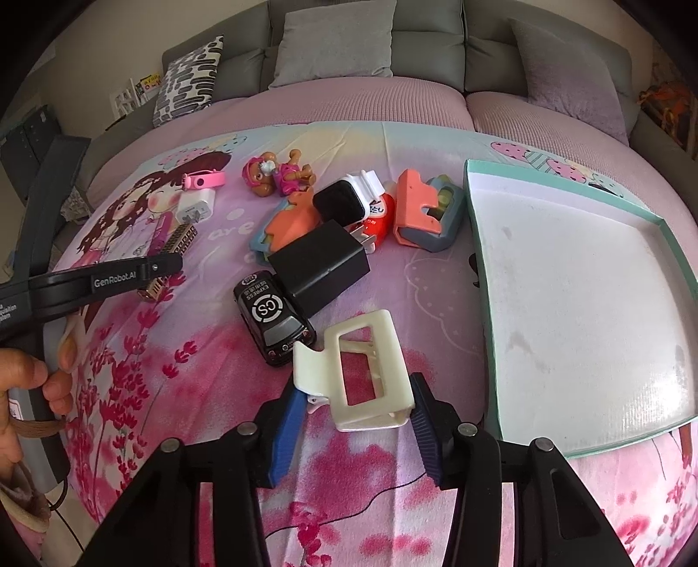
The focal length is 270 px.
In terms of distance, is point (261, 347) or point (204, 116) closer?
point (261, 347)

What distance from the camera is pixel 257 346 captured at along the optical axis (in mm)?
150

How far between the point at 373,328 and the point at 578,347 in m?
0.137

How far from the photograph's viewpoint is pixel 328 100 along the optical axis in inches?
17.58

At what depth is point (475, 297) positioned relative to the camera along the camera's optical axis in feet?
0.523

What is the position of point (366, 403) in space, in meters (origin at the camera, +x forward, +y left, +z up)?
(0.102, -0.005, -0.038)

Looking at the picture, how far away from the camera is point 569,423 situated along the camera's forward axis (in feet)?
0.347

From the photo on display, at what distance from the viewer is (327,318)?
0.530ft

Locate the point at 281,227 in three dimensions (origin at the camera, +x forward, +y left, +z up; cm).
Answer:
(18.8, 5.4, 6.0)

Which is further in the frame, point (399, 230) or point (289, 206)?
point (289, 206)

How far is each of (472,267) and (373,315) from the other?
0.092m

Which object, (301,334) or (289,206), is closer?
(301,334)

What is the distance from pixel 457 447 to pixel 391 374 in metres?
0.042

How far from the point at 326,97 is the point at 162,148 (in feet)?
1.737

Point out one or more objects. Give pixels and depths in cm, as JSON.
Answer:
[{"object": "teal-rimmed white tray", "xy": [580, 305], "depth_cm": 14.0}, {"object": "smartwatch", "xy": [345, 201], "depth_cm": 17.0}, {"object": "black toy car", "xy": [273, 314], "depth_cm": 13.5}, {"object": "black charger", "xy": [323, 266], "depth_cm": 14.9}]

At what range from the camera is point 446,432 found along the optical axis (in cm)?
7.4

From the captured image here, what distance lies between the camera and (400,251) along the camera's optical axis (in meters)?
0.186

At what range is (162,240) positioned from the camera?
226 millimetres
